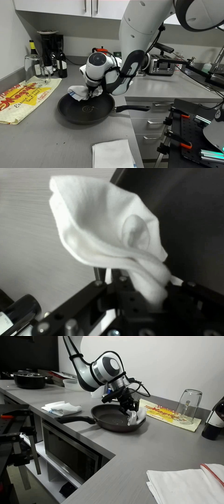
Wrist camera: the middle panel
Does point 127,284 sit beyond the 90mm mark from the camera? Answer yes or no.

yes

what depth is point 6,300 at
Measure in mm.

647mm

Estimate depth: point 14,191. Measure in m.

0.333m

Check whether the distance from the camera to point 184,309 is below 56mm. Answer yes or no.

no

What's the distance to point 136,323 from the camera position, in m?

0.079m

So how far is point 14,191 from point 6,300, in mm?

493mm

